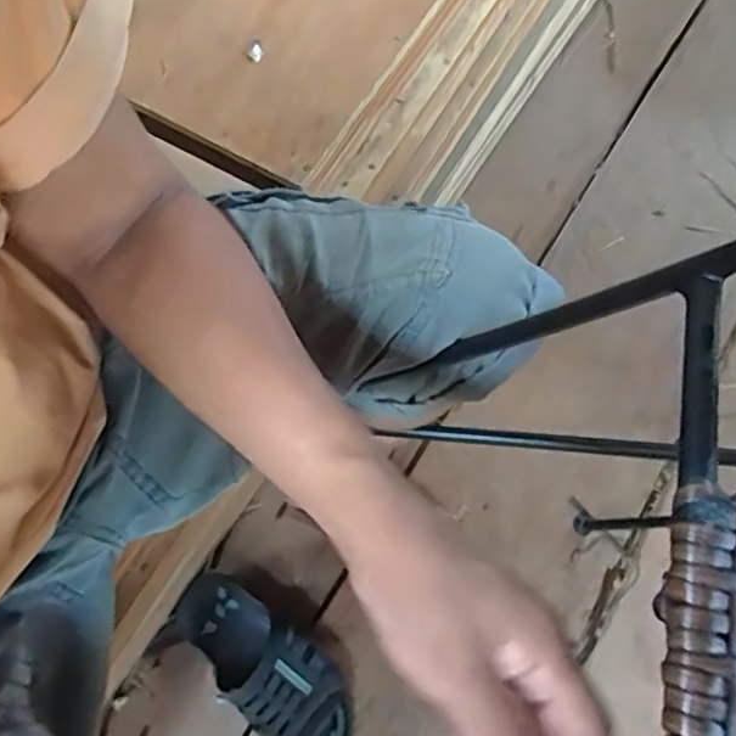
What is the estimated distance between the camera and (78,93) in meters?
0.287

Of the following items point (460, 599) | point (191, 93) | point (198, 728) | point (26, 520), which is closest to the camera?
point (460, 599)

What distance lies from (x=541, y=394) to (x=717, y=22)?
706 millimetres

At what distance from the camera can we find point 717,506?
10.06 inches

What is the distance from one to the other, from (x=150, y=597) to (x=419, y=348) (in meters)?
0.398

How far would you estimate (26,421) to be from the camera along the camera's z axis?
1.127 feet

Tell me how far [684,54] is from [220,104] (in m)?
0.780

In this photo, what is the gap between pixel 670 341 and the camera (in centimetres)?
97.7

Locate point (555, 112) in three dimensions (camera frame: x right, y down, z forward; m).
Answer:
(0.288, -0.394, 1.079)

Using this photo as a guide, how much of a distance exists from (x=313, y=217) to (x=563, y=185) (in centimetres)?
70.1

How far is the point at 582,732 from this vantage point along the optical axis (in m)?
0.270

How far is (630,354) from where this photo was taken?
0.968 m

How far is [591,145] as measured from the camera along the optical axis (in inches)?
41.17

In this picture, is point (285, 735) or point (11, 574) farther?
point (285, 735)

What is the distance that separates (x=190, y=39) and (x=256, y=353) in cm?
50.9

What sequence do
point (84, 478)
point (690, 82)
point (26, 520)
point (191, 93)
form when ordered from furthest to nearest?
point (690, 82), point (191, 93), point (84, 478), point (26, 520)

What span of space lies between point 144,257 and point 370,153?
44.2 centimetres

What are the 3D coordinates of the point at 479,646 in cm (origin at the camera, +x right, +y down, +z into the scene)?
(4.2, 10.4, 26.7)

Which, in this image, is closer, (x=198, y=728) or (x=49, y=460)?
(x=49, y=460)

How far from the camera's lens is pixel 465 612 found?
271mm

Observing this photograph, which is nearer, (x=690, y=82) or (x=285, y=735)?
(x=285, y=735)

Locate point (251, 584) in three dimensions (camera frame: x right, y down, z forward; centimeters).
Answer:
(-13.6, 25.1, 82.6)

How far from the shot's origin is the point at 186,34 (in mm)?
708
